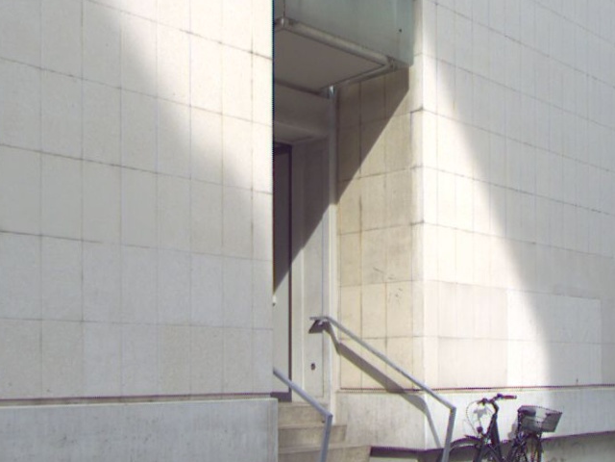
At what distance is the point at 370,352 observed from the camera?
923cm

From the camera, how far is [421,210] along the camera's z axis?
29.4 feet

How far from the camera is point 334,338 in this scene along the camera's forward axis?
948 centimetres

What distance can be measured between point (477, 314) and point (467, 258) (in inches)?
21.3

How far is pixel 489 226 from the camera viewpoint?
9.66 meters

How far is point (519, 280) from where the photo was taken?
10061 millimetres

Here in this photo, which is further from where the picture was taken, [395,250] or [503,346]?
[503,346]

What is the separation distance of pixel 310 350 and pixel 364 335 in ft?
2.26

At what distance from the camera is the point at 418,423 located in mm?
8732

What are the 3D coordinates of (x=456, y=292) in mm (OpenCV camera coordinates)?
(1425, 574, 9208)

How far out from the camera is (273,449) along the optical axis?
713 centimetres

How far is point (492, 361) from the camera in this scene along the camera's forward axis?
955cm

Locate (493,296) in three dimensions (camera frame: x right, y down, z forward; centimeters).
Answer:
(187, 65, 967)

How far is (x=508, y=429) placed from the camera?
959 centimetres

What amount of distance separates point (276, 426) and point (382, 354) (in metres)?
1.34

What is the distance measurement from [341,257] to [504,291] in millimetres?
1709

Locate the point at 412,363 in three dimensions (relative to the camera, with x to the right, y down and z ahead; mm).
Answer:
(981, 1189, 8863)

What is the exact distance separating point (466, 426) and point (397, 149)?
2.62 metres

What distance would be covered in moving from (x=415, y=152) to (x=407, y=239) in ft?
2.54
